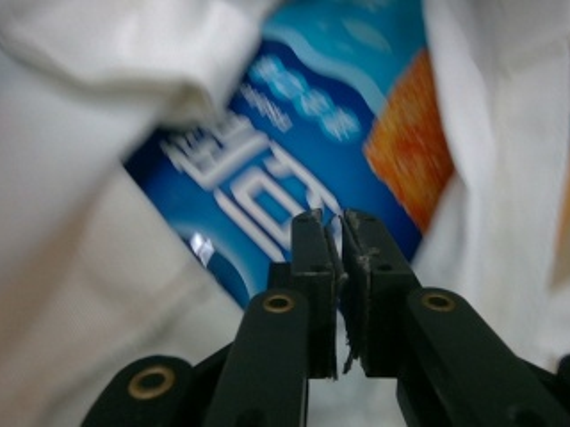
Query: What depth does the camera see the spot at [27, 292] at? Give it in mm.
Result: approximately 129mm
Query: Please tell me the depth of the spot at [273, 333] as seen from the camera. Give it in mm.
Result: approximately 63mm
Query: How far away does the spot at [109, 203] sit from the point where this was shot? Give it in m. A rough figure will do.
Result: approximately 0.14m
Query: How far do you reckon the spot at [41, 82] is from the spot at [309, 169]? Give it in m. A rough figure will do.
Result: approximately 0.11m
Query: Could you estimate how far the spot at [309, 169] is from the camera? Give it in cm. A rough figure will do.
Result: approximately 16cm
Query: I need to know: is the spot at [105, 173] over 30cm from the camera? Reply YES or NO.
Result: NO
